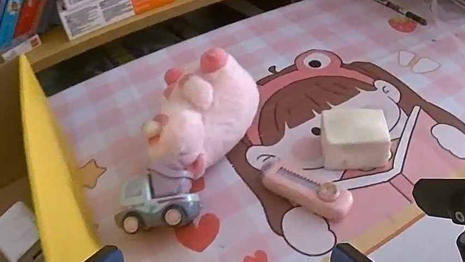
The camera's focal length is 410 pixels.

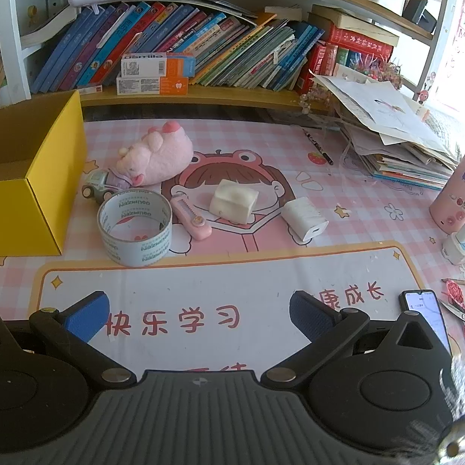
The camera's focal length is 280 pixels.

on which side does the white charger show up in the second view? right
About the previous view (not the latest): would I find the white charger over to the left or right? left
